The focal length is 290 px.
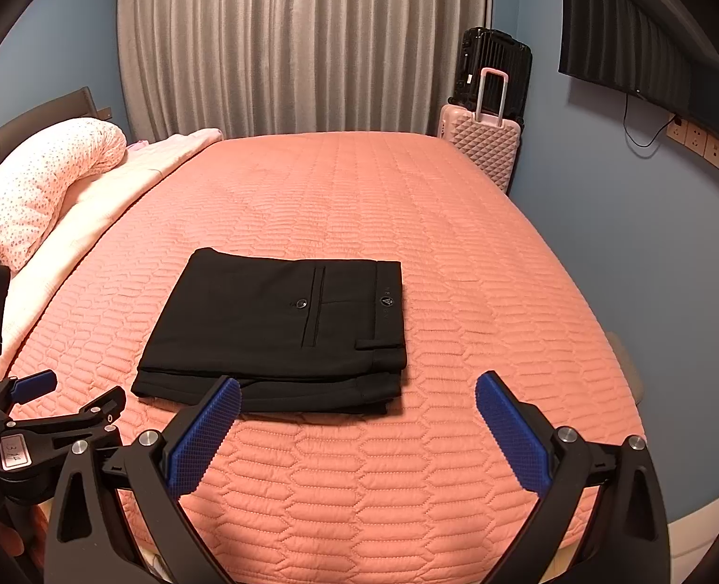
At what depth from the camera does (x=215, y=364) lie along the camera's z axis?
0.803 feet

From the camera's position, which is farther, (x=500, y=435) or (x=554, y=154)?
(x=554, y=154)

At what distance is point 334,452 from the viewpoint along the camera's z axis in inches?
8.56

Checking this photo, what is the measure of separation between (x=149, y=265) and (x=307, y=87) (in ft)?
3.14

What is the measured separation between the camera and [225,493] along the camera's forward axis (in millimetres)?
183

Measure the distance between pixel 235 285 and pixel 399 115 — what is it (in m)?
1.00

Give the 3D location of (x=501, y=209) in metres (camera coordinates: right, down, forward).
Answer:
(0.268, -0.156, 0.488)

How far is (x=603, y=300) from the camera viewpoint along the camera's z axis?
869 mm

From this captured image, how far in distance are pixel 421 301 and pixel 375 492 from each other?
0.21 m

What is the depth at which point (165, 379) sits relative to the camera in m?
0.24

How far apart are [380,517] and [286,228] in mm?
413

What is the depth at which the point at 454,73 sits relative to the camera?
81.6 centimetres

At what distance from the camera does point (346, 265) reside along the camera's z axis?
33.5cm

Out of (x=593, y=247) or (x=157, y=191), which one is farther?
(x=593, y=247)

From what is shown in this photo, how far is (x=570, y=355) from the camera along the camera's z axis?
273mm

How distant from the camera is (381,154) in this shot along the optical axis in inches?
26.64

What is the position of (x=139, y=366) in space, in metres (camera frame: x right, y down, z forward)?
(-0.240, 0.081, 0.242)

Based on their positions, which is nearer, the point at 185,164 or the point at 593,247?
the point at 185,164

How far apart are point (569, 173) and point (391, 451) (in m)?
1.36

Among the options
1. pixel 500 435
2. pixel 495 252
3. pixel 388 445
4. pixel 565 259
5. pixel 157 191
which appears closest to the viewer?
pixel 500 435

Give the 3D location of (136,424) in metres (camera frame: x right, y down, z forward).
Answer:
(-0.235, 0.140, 0.215)

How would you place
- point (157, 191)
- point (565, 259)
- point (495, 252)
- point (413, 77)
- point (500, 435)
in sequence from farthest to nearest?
point (565, 259) → point (413, 77) → point (157, 191) → point (495, 252) → point (500, 435)

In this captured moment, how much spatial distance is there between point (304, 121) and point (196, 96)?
55.0cm
